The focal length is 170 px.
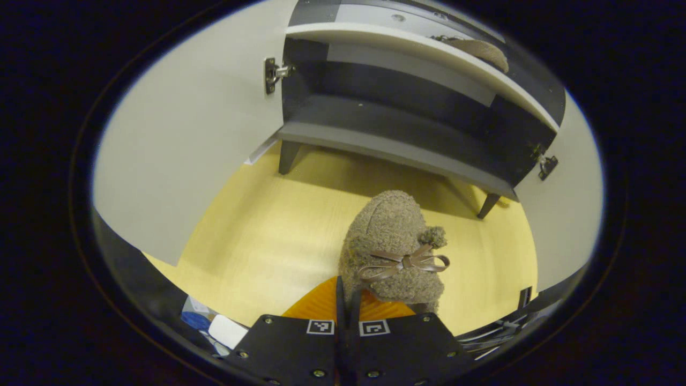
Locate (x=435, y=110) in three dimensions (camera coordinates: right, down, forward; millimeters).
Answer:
(198, -208, 289)

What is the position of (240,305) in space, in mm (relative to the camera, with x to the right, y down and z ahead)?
(-119, 145, 129)

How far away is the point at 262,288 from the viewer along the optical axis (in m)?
0.15

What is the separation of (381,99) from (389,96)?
0.067 ft

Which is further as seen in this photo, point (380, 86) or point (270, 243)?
point (380, 86)

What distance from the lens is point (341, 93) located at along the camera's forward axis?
29.9cm

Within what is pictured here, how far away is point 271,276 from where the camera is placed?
16.2 cm

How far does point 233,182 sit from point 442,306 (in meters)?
0.36

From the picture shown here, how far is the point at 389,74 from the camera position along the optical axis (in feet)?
0.81

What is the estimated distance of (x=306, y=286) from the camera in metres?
0.16

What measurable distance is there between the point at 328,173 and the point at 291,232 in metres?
0.12

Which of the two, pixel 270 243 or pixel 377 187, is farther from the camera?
pixel 377 187

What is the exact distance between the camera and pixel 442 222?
9.09 inches

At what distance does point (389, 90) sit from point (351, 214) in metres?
0.29

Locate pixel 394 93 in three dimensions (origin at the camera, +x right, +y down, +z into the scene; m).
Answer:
(0.104, -0.238, 0.282)

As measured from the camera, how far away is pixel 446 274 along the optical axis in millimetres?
173

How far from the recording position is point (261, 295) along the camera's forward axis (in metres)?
0.14

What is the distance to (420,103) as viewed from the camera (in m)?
0.29

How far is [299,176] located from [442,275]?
0.875ft

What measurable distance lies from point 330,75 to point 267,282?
0.41 m
